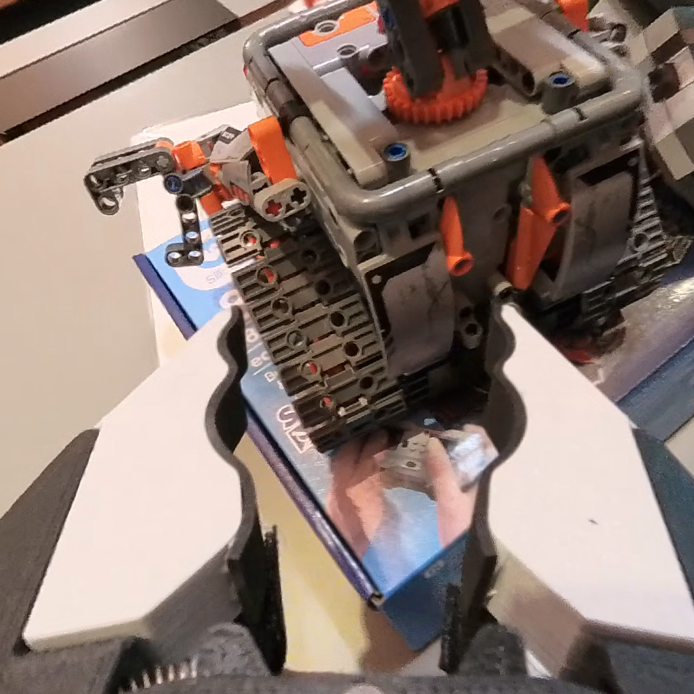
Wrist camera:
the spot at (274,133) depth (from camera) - 6 inches.
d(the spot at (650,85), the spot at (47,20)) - 71 inches.
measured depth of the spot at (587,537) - 3 inches.
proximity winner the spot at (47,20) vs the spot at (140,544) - The spot at (140,544).
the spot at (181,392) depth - 4 inches.
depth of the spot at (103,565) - 3 inches.
